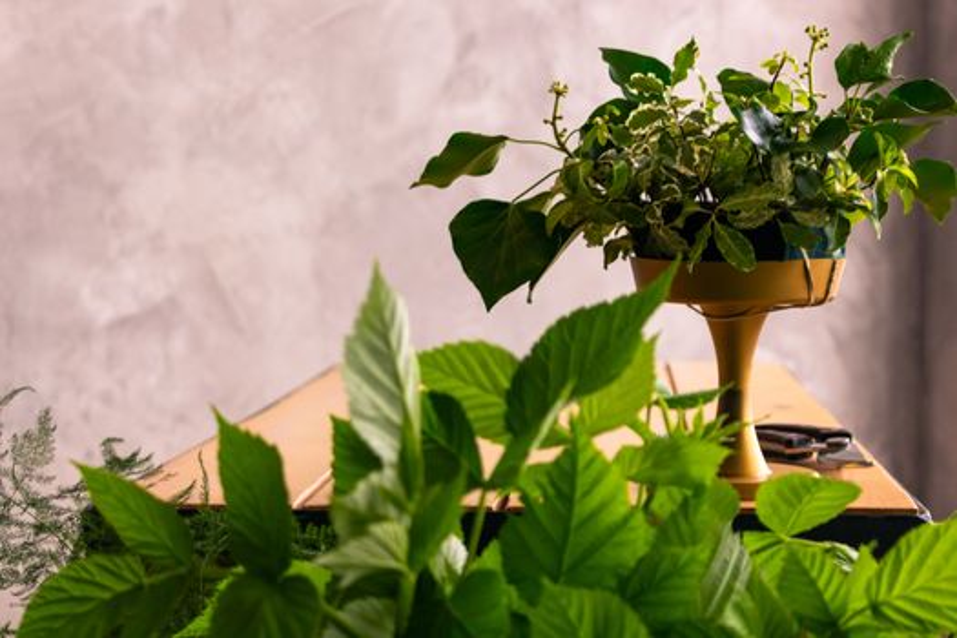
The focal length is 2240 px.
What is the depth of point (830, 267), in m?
1.902
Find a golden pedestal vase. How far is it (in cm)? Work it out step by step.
Location: (742, 332)
Edges: (742, 496), (744, 272)
Size in pixels = sqrt((744 - 742)^2 + (496 - 272)^2) = 224 px
Real size: about 19.0 cm
Depth = focal length * real size / size in pixels = 2240 * 19.0 / 224 = 190.0 cm
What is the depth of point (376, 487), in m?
0.844
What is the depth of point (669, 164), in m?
1.795
